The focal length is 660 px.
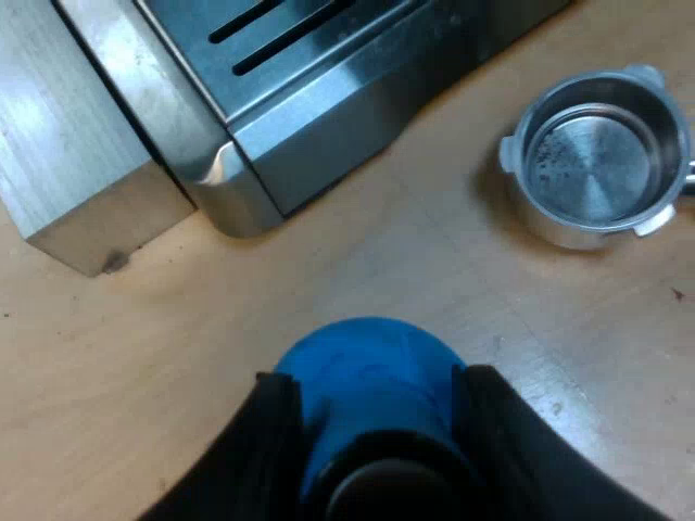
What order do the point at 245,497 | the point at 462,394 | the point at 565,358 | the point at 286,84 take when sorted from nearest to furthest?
the point at 245,497
the point at 462,394
the point at 286,84
the point at 565,358

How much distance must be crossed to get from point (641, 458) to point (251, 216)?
0.169 metres

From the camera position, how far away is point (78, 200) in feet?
0.737

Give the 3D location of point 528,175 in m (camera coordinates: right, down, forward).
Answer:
(0.065, -0.038, 0.249)

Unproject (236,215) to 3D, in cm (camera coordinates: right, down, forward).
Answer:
(-4.4, -2.3, 24.1)

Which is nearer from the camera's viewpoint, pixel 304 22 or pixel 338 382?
pixel 338 382

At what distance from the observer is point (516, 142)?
9.22 inches

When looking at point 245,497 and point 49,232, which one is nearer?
point 245,497

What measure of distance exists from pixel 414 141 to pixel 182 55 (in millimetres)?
99

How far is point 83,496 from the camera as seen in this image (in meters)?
0.252

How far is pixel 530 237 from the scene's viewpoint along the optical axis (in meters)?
0.266

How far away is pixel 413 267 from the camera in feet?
0.871

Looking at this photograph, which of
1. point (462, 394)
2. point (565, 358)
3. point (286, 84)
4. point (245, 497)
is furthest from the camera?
point (565, 358)

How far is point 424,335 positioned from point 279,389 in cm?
4.4

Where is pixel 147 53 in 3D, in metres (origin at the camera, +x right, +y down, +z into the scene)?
(-0.074, -0.079, 0.233)

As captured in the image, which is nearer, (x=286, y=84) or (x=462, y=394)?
(x=462, y=394)

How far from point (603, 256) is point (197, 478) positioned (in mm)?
217

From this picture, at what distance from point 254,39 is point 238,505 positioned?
188mm

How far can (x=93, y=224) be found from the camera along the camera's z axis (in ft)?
0.781

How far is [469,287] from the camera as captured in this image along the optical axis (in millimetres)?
262

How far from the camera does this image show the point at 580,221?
0.226 metres

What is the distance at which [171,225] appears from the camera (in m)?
0.273

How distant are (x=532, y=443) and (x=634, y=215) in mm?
160
